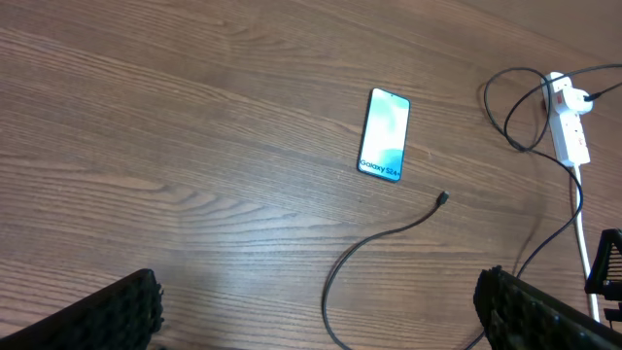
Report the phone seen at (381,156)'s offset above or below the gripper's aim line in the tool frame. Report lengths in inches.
down by 5.0 in
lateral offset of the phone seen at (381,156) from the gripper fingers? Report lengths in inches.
right by 4.4 in
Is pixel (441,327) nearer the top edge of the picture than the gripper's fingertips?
no
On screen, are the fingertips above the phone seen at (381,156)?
no
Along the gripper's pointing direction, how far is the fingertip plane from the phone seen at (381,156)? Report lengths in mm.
406 mm
